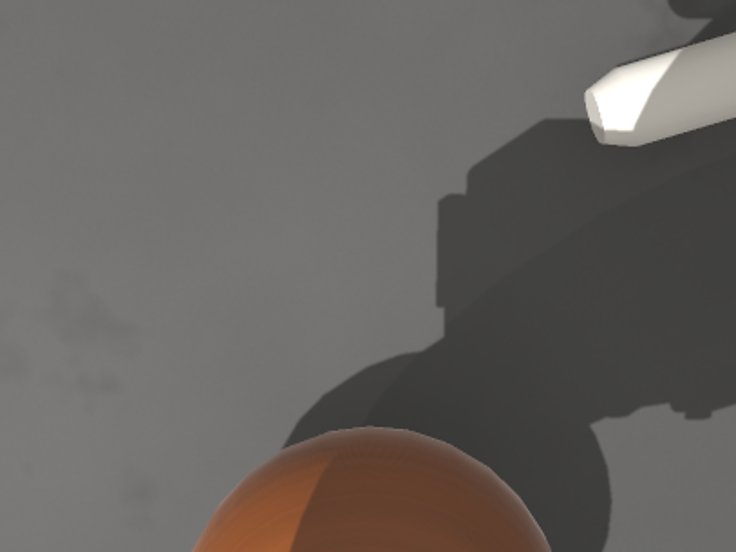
Would you say the plug at pixel (x=729, y=76) sits under 8 in away from the camera? Reply YES or NO. -> YES
Find the depth of the surface at (x=40, y=158). -> approx. 6.8 in
Estimate depth: the surface at (x=9, y=377). -> approx. 7.0 in
Camera distance of the surface at (x=657, y=73)? -> approx. 6.1 in
Find the distance between the surface at (x=697, y=373) and the camera. -> approx. 6.8 in
Could you tell me how far apart the surface at (x=40, y=158) and the plug at pixel (x=729, y=76) really are? -> approx. 5.4 in
